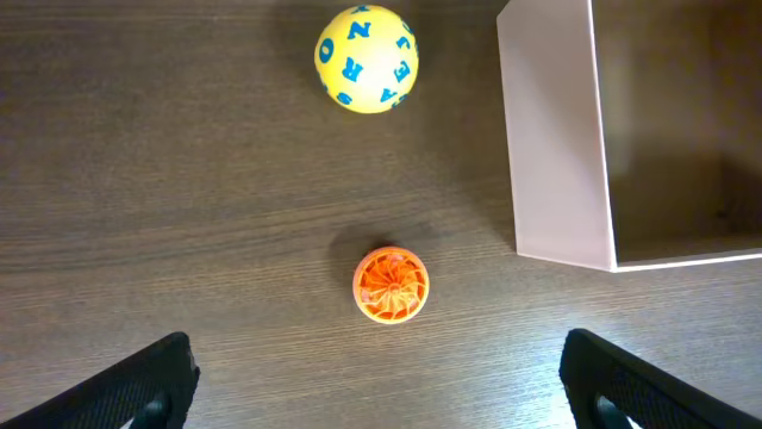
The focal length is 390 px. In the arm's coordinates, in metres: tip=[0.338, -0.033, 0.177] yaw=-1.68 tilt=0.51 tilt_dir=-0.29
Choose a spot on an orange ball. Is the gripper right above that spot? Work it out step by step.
Orange ball: pixel (392, 285)
Spot straight below the gripper: (355, 277)
Offset right in the picture ~ 0.024 m
Offset up in the picture ~ -0.004 m
Picture right, in the arm's axes = (cos(yaw), sin(yaw)) = (cos(-1.68), sin(-1.68)) = (-0.109, -0.994)
Picture up, in the arm's axes = (-sin(yaw), cos(yaw)) = (0.994, -0.109)
Move = offset right * picture right + offset up * picture up = 0.024 * (-0.109, -0.994) + (-0.004) * (0.994, -0.109) = (-0.007, -0.023) m
Goal = tip + move = (0.338, -0.033) + (-0.007, -0.023) = (0.331, -0.056) m
Distance to move = sqrt((-0.007)**2 + (-0.023)**2) = 0.024 m
Lined up (within 0.02 m)? 0.024 >= 0.02, so no
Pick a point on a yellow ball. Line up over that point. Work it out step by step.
Yellow ball: pixel (366, 58)
Spot straight below the gripper: (355, 277)
Offset right in the picture ~ 0.003 m
Offset up in the picture ~ 0.131 m
Picture right, in the arm's axes = (cos(yaw), sin(yaw)) = (cos(-1.68), sin(-1.68)) = (-0.109, -0.994)
Picture up, in the arm's axes = (-sin(yaw), cos(yaw)) = (0.994, -0.109)
Move = offset right * picture right + offset up * picture up = 0.003 * (-0.109, -0.994) + 0.131 * (0.994, -0.109) = (0.130, -0.017) m
Goal = tip + move = (0.338, -0.033) + (0.130, -0.017) = (0.468, -0.050) m
Distance to move = sqrt(0.130**2 + (-0.017)**2) = 0.131 m
Already lined up (within 0.02 m)? 0.131 >= 0.02, so no
